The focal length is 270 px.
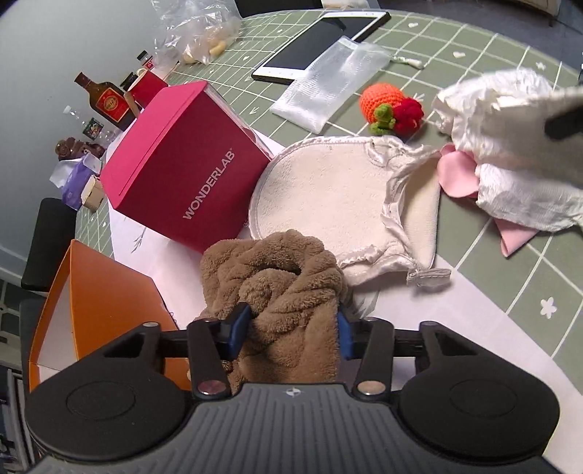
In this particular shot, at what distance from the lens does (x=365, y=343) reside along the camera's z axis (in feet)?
0.33

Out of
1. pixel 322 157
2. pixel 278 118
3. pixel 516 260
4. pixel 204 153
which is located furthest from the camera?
pixel 278 118

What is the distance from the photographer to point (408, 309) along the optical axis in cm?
16.3

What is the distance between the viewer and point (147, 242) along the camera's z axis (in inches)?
13.53

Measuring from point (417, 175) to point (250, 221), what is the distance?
141 mm

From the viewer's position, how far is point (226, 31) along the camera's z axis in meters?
0.49

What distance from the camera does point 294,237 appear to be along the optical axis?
0.17 metres

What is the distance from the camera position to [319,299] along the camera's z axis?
0.455 feet

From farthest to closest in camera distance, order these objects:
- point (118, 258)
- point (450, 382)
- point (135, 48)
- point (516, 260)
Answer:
point (135, 48) > point (118, 258) > point (516, 260) > point (450, 382)

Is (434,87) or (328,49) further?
(328,49)

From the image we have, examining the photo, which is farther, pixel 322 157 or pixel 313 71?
pixel 313 71

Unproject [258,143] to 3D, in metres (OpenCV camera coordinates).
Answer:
(-0.030, -0.092, 0.234)

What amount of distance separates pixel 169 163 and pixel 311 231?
0.12 m

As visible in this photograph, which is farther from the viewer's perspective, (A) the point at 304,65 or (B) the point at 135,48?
(B) the point at 135,48

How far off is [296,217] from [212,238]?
78 mm

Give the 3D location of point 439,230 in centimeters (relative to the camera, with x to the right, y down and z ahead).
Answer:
(10.3, -1.0, 17.0)

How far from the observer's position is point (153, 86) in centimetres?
56.1

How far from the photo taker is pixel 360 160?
21.6 cm

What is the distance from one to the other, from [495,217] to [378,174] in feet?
0.32

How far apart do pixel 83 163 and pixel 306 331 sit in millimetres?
813

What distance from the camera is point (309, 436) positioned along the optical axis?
4.5 centimetres

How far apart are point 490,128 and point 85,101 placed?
106.8 cm

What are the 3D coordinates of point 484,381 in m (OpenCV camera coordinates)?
(0.051, 0.037, 0.052)
